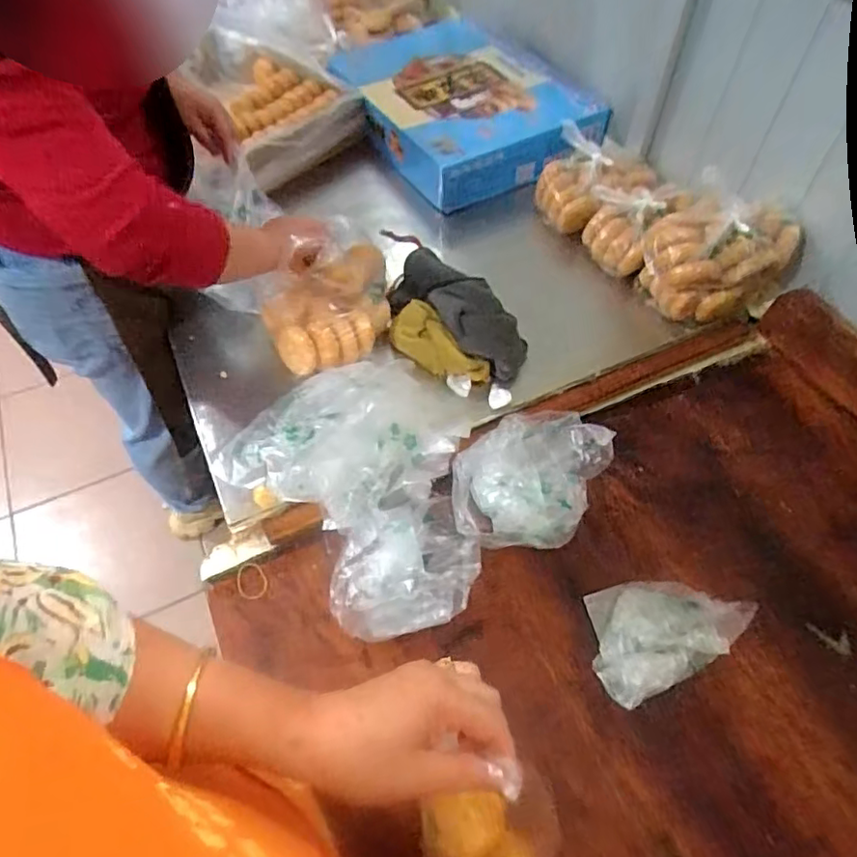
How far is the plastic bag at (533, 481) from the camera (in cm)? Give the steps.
Edge pixels: (452, 462), (611, 461)
Actual span ≈ 19.1 cm
Apparent span = √((611 - 452)² + (462 - 461)²) = 159 px
Focal length ≈ 590 px
Distance from the camera = focal length × actual span / apparent span = 590 × 19.1 / 159 = 70.9 cm
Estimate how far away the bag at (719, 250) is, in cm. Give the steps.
Edge pixels: (641, 243), (803, 243)
Actual span ≈ 21.8 cm
Apparent span = 803 - 641 = 162 px
Distance from the camera = focal length × actual span / apparent span = 590 × 21.8 / 162 = 79.4 cm
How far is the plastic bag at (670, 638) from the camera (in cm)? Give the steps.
Edge pixels: (583, 604), (757, 605)
Actual span ≈ 18.9 cm
Apparent span = √((757 - 583)² + (605 - 604)²) = 174 px
Distance from the camera = focal length × actual span / apparent span = 590 × 18.9 / 174 = 64.1 cm
